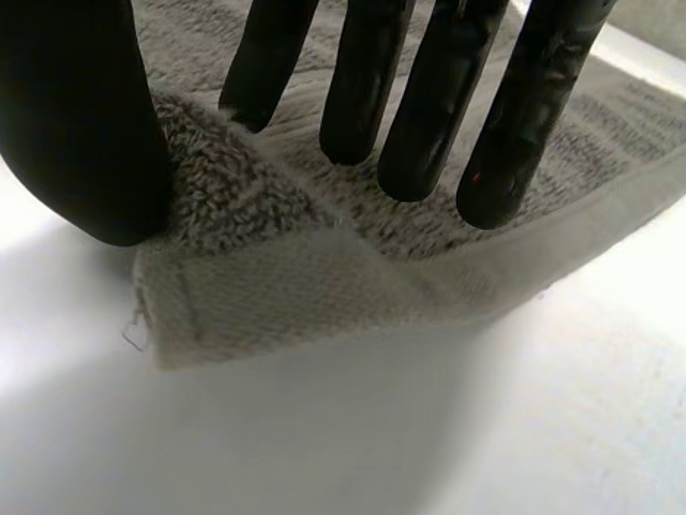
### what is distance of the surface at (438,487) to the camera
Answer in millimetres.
~102 mm

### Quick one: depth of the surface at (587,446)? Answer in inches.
~4.8 in

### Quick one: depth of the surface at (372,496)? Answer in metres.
~0.097 m

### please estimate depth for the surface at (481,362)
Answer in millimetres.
~127 mm

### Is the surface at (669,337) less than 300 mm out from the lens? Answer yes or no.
yes

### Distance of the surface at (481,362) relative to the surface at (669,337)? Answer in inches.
~2.7 in

